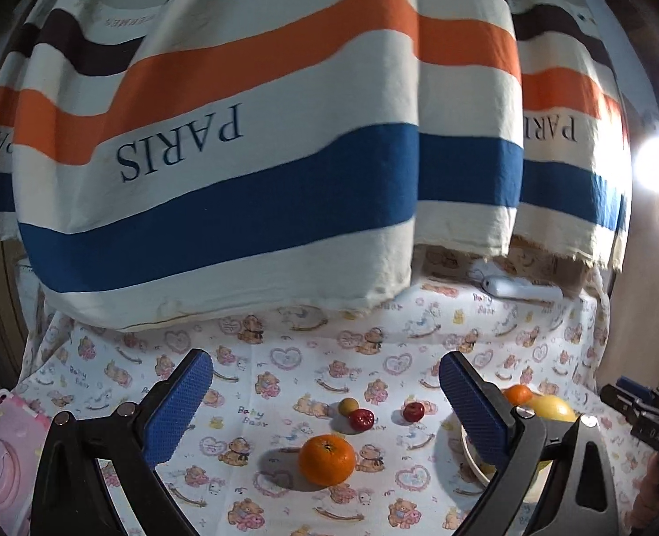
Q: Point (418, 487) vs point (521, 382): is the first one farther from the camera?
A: no
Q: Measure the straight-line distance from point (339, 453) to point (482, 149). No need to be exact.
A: 11 in
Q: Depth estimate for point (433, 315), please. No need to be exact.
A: 11 in
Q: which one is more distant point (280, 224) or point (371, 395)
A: point (371, 395)
